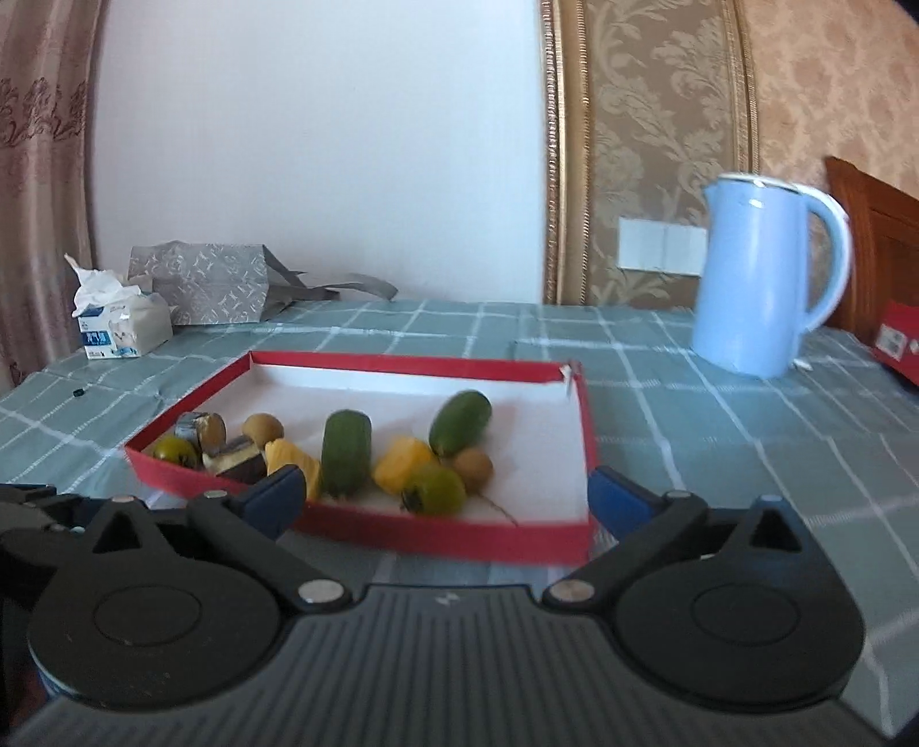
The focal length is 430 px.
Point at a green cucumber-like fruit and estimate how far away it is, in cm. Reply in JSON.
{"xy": [460, 421], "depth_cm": 27.8}
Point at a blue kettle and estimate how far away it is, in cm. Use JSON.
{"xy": [754, 317], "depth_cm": 39.6}
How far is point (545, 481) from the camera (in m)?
0.265
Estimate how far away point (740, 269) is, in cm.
40.0
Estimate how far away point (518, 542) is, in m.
0.191
